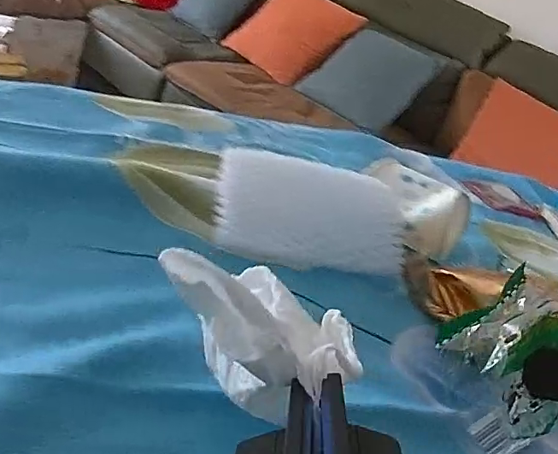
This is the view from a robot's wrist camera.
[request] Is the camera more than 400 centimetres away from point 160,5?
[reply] no
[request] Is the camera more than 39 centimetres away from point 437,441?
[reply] no
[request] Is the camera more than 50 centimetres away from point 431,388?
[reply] no
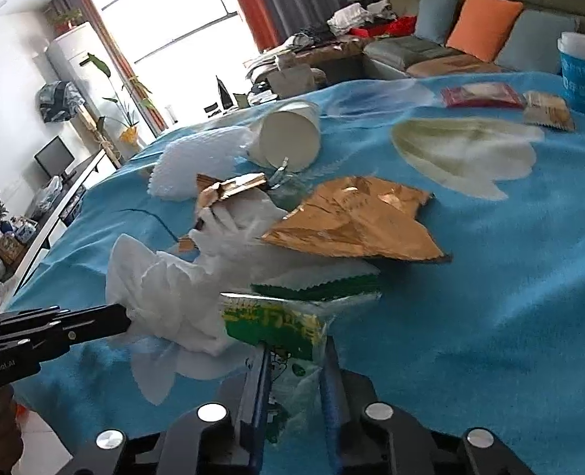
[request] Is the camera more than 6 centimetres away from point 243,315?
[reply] yes
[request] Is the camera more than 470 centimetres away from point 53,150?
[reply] no
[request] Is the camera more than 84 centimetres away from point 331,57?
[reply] yes
